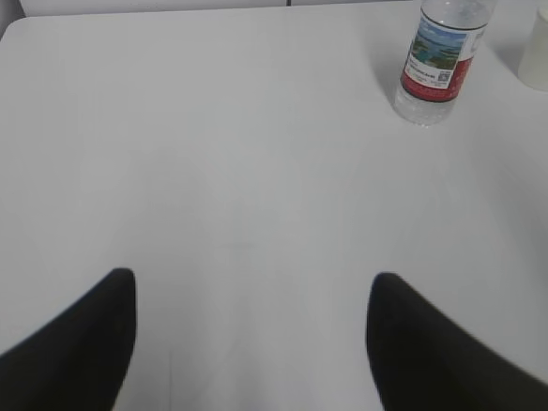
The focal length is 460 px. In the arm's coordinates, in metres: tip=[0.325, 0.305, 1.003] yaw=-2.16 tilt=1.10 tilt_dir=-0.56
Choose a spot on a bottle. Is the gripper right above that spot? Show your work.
Bottle: pixel (440, 51)
Where the gripper would land: below the picture
Error right in the picture ≈ 0.167 m
Error up in the picture ≈ 0.321 m
Picture right, in the arm's axes = (cos(yaw), sin(yaw)) = (cos(-2.16), sin(-2.16)) = (-0.556, -0.831)
Picture up, in the arm's axes = (-sin(yaw), cos(yaw)) = (0.831, -0.556)
Move = error right × picture right + error up × picture up = 0.167 × (-0.556, -0.831) + 0.321 × (0.831, -0.556) = (0.174, -0.317) m
New position = tip + move = (0.325, 0.305) + (0.174, -0.317) = (0.499, -0.012) m
Length of the move = √(0.174² + (-0.317)²) = 0.362 m
Lined up (within 0.02 m)? 0.362 ≥ 0.02, so no
